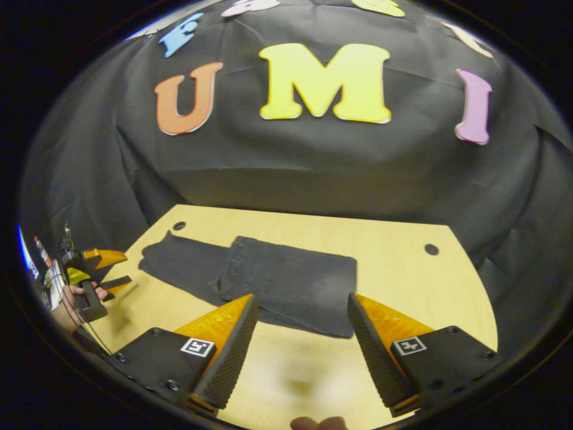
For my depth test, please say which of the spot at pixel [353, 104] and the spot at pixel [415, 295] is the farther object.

spot at pixel [353, 104]

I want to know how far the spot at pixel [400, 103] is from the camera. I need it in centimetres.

34.7

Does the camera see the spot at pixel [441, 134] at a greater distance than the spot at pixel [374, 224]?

No

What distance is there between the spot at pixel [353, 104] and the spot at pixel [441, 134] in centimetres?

27.2

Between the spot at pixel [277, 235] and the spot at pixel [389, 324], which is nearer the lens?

spot at pixel [389, 324]

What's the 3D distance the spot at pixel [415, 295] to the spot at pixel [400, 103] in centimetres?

54.2

